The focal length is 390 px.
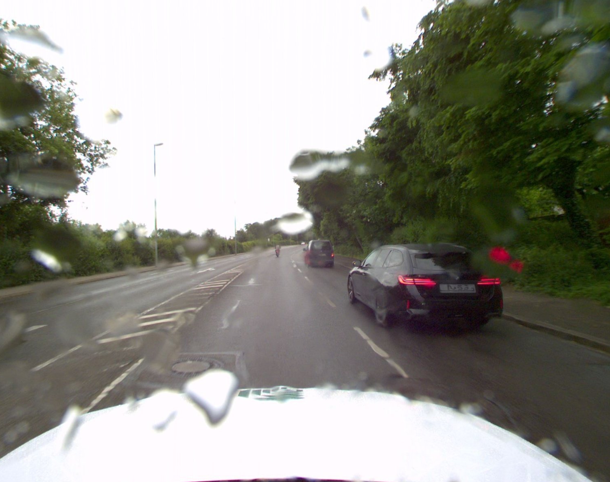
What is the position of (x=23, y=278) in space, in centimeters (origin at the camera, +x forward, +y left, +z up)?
(1671, 1282, -169)

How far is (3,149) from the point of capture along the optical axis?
1348cm

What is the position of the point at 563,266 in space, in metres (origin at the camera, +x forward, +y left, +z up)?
(10.64, -6.41, -0.62)

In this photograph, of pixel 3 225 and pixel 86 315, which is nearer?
pixel 86 315

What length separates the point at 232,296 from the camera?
37.7ft

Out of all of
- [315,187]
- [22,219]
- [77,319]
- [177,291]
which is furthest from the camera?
[315,187]

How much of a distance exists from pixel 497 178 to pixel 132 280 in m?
16.3

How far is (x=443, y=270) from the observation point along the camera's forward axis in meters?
6.29

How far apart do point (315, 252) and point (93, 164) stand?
45.9 feet

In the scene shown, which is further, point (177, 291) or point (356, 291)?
point (177, 291)

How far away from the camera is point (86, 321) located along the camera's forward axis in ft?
26.0

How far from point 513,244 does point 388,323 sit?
387 inches

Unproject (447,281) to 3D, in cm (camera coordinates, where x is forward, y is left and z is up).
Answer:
(620, -210, -61)

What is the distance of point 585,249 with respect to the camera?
42.6ft

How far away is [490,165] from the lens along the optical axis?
10435 mm

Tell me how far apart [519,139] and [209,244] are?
51676 millimetres

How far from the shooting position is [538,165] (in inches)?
337

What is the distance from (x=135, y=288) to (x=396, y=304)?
38.5 ft

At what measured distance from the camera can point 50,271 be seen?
62.5 feet

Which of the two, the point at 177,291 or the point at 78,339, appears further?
the point at 177,291

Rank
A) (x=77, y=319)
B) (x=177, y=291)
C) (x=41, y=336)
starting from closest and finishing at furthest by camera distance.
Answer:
1. (x=41, y=336)
2. (x=77, y=319)
3. (x=177, y=291)

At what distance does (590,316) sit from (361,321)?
13.7ft

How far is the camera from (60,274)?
64.7ft
